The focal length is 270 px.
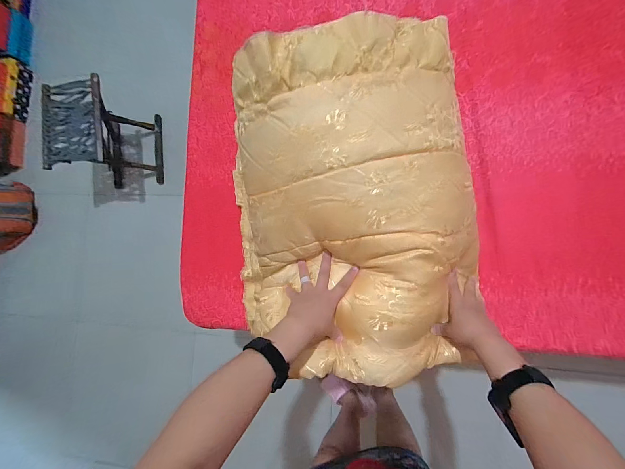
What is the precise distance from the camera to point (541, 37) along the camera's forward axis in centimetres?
60.7

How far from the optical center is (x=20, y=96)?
146.8cm

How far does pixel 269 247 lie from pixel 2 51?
6.751ft

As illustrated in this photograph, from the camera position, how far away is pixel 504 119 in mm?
602

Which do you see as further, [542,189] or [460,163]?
[542,189]

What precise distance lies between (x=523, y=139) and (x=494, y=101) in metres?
0.108

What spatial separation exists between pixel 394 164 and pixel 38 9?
2444 mm

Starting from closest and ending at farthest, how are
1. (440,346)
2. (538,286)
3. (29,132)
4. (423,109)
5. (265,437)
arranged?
(423,109)
(440,346)
(538,286)
(265,437)
(29,132)

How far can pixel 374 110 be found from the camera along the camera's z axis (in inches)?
16.10

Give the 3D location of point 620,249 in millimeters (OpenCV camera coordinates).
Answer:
(630, 31, 554)

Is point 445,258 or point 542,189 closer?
point 445,258

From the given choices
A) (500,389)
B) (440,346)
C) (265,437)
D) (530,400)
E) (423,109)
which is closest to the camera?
(530,400)

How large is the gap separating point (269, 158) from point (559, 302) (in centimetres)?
65.3

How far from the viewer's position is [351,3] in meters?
0.681

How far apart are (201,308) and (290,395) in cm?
75.1

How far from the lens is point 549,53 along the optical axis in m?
0.599

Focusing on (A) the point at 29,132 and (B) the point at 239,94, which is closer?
(B) the point at 239,94

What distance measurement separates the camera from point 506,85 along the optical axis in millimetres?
610

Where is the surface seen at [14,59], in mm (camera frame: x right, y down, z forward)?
(-1617, -950, 1467)

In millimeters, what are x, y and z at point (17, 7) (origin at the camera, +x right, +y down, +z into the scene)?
(-1647, -1267, 1511)

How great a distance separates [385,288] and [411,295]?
0.041 m

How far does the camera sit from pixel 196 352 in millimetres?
1149

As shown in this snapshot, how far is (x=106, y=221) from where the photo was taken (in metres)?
1.348
